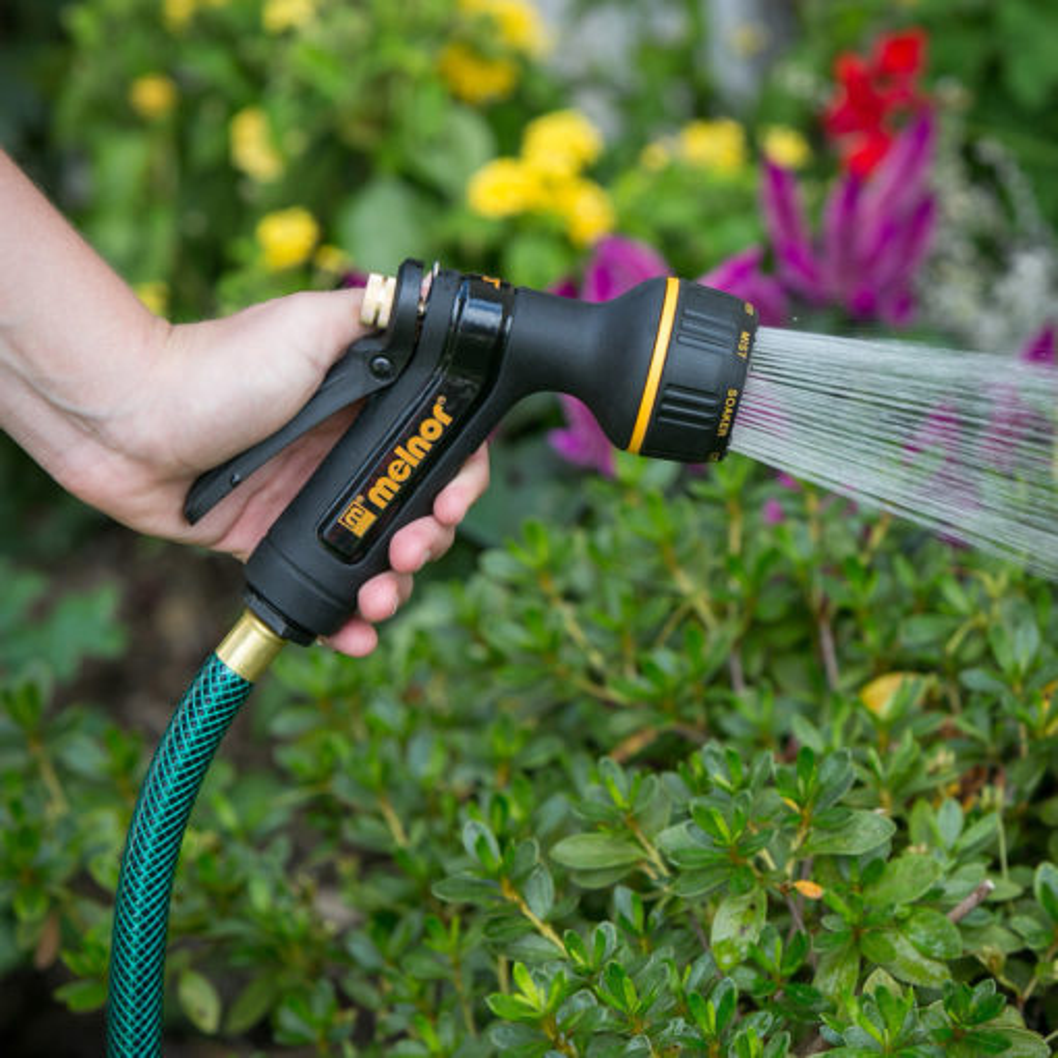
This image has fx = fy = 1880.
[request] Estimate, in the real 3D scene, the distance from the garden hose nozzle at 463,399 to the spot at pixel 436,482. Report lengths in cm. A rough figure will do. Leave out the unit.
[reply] 3
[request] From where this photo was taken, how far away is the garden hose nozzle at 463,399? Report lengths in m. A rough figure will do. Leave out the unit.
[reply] 0.66
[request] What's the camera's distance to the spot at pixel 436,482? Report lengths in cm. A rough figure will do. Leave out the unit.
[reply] 68
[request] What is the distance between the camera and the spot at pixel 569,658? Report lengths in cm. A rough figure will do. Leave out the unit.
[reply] 78
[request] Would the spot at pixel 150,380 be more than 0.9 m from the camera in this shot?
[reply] nope
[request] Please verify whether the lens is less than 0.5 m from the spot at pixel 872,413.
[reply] nope
